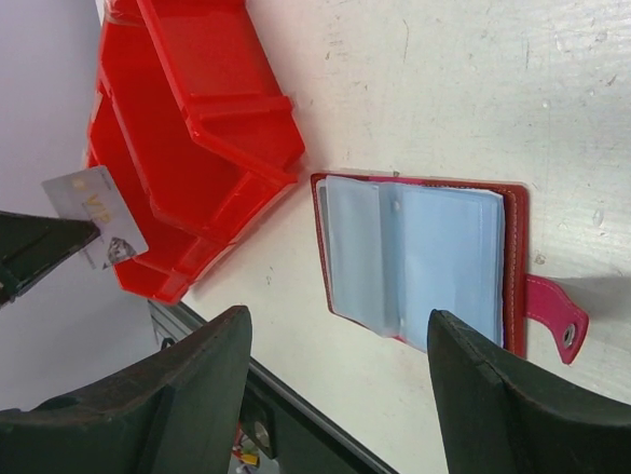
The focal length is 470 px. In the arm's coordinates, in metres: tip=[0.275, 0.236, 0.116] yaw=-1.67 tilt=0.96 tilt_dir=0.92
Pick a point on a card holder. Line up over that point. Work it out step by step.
Card holder: at (378, 216)
Going straight down, the gripper lands at: (521, 237)
Gap right in the picture ≈ -0.087 m
Gap up in the picture ≈ -0.013 m (measured in the arm's xy plane; from this camera angle, the point appears above the landing spot)
Picture right, in the arm's axes = (cos(yaw), sin(yaw)) = (cos(-1.67), sin(-1.67)) = (-0.099, -0.995)
Picture up, in the arm's axes = (-sin(yaw), cos(yaw)) = (0.995, -0.099)
Move = gap right · picture right + gap up · picture up = -0.087 · (-0.099, -0.995) + (-0.013) · (0.995, -0.099) = (-0.004, 0.088) m
Goal = tip + move = (0.275, 0.236) + (-0.004, 0.088) = (0.271, 0.324) m
Distance to move = √((-0.004)² + 0.088²) = 0.088 m
Lined up to begin with (within 0.02 m)? 0.088 ≥ 0.02, so no
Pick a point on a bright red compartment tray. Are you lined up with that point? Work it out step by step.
Bright red compartment tray: at (187, 175)
Going straight down, the gripper lands at: (521, 237)
Gap right in the picture ≈ -0.274 m
Gap up in the picture ≈ -0.019 m (measured in the arm's xy plane; from this camera angle, the point appears above the landing spot)
Picture right, in the arm's axes = (cos(yaw), sin(yaw)) = (cos(-1.67), sin(-1.67)) = (-0.099, -0.995)
Picture up, in the arm's axes = (-sin(yaw), cos(yaw)) = (0.995, -0.099)
Move = gap right · picture right + gap up · picture up = -0.274 · (-0.099, -0.995) + (-0.019) · (0.995, -0.099) = (0.008, 0.275) m
Goal = tip + move = (0.275, 0.236) + (0.008, 0.275) = (0.283, 0.511) m
Distance to move = √(0.008² + 0.275²) = 0.275 m
Lined up (within 0.02 m)? 0.275 ≥ 0.02, so no
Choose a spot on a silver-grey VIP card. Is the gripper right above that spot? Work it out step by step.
Silver-grey VIP card: at (82, 193)
Going straight down, the gripper lands at: (521, 237)
Gap right in the picture ≈ -0.339 m
Gap up in the picture ≈ -0.037 m (measured in the arm's xy plane; from this camera angle, the point appears above the landing spot)
Picture right, in the arm's axes = (cos(yaw), sin(yaw)) = (cos(-1.67), sin(-1.67)) = (-0.099, -0.995)
Picture up, in the arm's axes = (-sin(yaw), cos(yaw)) = (0.995, -0.099)
Move = gap right · picture right + gap up · picture up = -0.339 · (-0.099, -0.995) + (-0.037) · (0.995, -0.099) = (-0.003, 0.341) m
Goal = tip + move = (0.275, 0.236) + (-0.003, 0.341) = (0.272, 0.577) m
Distance to move = √((-0.003)² + 0.341²) = 0.341 m
Lined up (within 0.02 m)? 0.341 ≥ 0.02, so no
